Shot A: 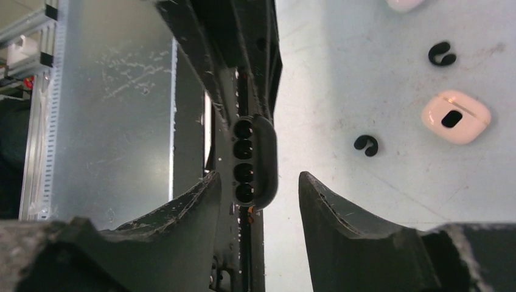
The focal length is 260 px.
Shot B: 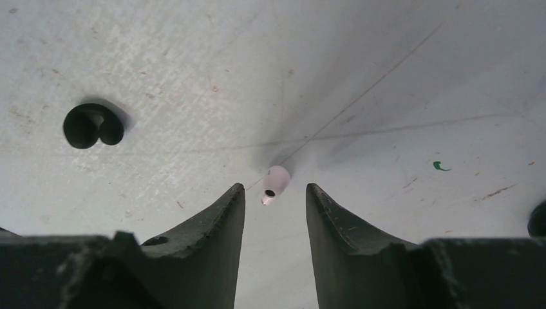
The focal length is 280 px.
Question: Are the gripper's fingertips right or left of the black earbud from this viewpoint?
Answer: Right.

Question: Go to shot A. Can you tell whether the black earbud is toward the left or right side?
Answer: Right.

